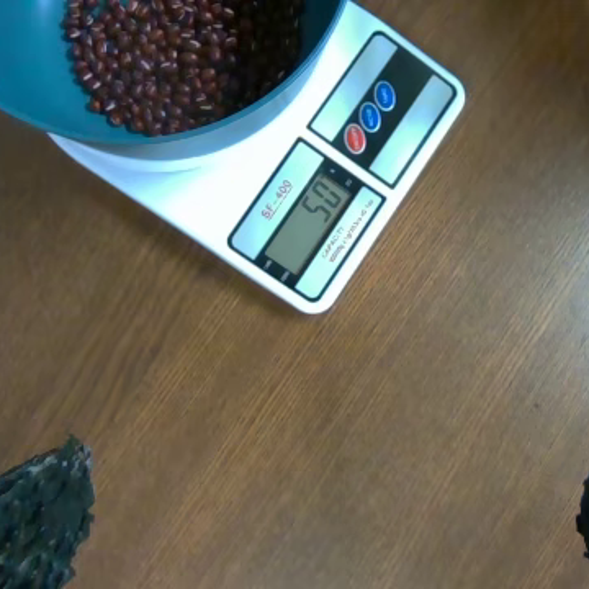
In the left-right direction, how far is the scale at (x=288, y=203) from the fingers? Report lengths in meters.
0.029 meters to the left

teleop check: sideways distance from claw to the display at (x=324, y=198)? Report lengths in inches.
0.4 inches to the left

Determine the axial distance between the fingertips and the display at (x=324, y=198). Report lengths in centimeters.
about 20.0 centimeters

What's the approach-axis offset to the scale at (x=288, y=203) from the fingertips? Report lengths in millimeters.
about 196 millimeters

